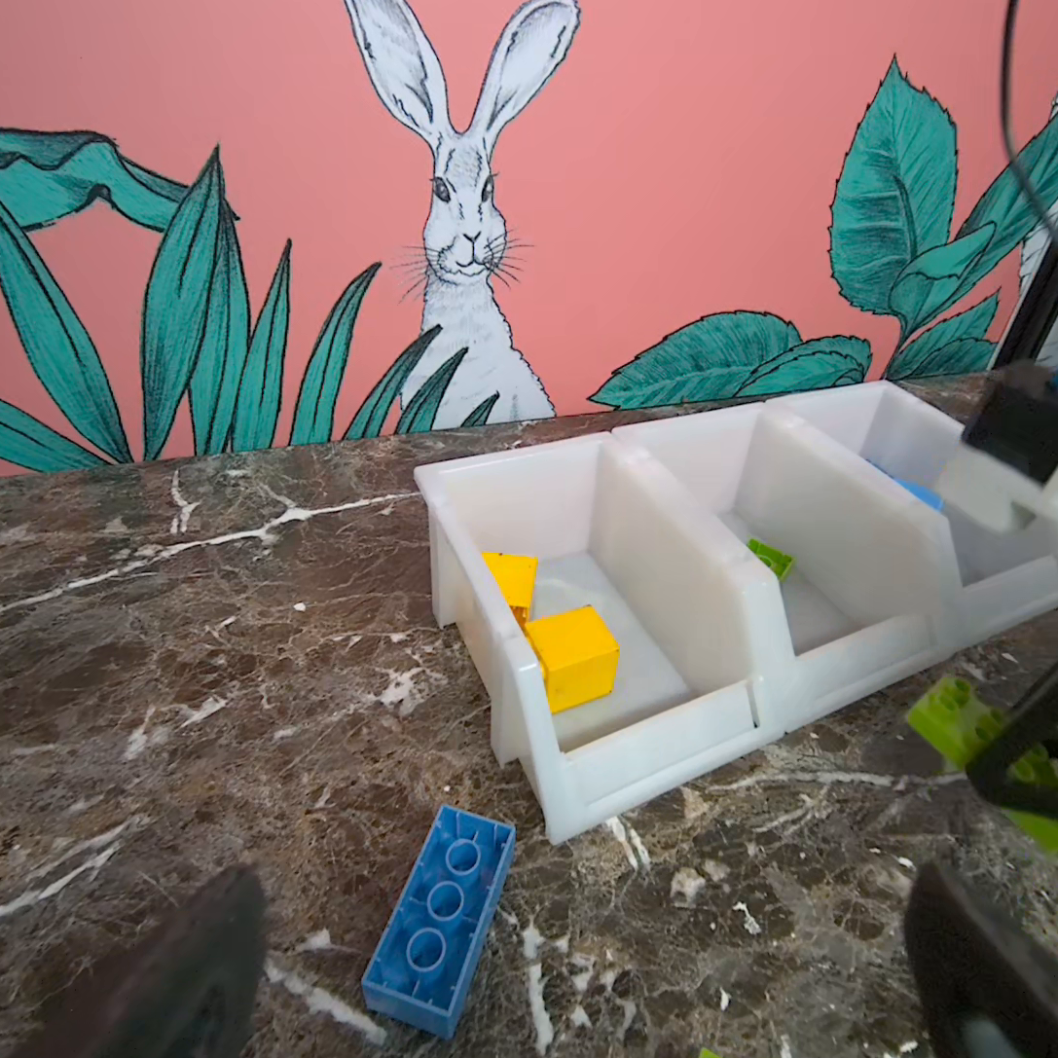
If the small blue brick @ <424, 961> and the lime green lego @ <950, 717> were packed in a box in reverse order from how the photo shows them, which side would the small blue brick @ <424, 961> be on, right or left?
Right
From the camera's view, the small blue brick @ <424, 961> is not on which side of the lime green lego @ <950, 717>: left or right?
Right
